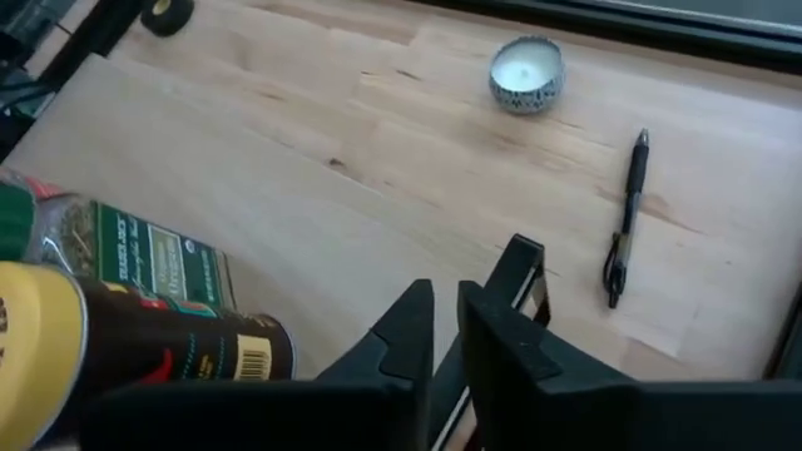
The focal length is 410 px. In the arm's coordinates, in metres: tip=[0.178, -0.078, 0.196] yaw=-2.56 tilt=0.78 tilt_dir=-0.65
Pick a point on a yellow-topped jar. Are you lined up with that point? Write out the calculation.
Yellow-topped jar: pixel (75, 345)
Going straight down, the gripper lands at: (514, 352)
Offset right in the image: about -0.087 m
Offset up in the image: about -0.014 m
Image right, in the arm's axes = (cos(yaw), sin(yaw)) = (cos(-2.56), sin(-2.56)) = (-0.836, -0.549)
Image up, in the arm's axes = (-sin(yaw), cos(yaw)) = (0.549, -0.836)
Move = offset right * image right + offset up * image up = -0.087 * (-0.836, -0.549) + (-0.014) * (0.549, -0.836) = (0.065, 0.059) m
Goal = tip + move = (0.178, -0.078) + (0.065, 0.059) = (0.243, -0.019) m
Length of the move = sqrt(0.065^2 + 0.059^2) = 0.088 m
Lined up (within 0.02 m)? 0.088 >= 0.02, so no
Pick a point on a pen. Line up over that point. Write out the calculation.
Pen: pixel (627, 219)
Going straight down, the gripper lands at: (514, 352)
Offset right in the image: about 0.091 m
Offset up in the image: about 0.092 m
Image right, in the arm's axes = (cos(yaw), sin(yaw)) = (cos(-2.56), sin(-2.56)) = (-0.836, -0.549)
Image up, in the arm's axes = (-sin(yaw), cos(yaw)) = (0.549, -0.836)
Move = offset right * image right + offset up * image up = 0.091 * (-0.836, -0.549) + 0.092 * (0.549, -0.836) = (-0.026, -0.127) m
Goal = tip + move = (0.178, -0.078) + (-0.026, -0.127) = (0.152, -0.205) m
Length of the move = sqrt((-0.026)^2 + (-0.127)^2) = 0.130 m
Lined up before moving (within 0.02 m)? 0.130 >= 0.02, so no
